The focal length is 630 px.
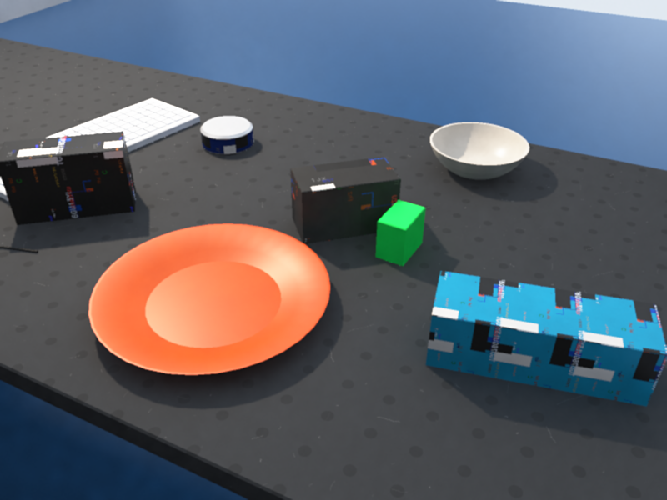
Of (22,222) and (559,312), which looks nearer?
(559,312)

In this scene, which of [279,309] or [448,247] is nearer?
[279,309]

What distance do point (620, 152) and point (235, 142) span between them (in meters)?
2.160

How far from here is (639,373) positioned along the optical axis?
1.879 feet

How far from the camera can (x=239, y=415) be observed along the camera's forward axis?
58.2cm

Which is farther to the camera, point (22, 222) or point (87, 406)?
point (22, 222)

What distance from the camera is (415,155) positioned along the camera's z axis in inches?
40.12

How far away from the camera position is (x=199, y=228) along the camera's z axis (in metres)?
0.799

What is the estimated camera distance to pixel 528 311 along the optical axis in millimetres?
600

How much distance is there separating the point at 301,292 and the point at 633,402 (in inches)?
13.98

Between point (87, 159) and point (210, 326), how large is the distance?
307mm

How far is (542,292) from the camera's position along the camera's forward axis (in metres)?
0.624

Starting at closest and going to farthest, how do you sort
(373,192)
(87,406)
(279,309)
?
(87,406)
(279,309)
(373,192)

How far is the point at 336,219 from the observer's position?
802 mm

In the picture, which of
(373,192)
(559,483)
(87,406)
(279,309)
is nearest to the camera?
(559,483)

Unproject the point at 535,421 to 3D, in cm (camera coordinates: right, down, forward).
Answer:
(18.6, 15.8, 57.8)

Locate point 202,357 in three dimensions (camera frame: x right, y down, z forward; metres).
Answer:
(-0.132, 0.108, 0.630)

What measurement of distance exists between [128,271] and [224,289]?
11.6cm

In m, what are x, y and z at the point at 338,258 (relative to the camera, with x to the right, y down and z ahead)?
(0.006, 0.011, 0.785)

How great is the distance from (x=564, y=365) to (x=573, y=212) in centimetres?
34.9

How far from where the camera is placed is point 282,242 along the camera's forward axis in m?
0.780

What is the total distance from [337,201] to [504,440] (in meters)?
0.356

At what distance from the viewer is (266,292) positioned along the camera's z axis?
72.4 centimetres
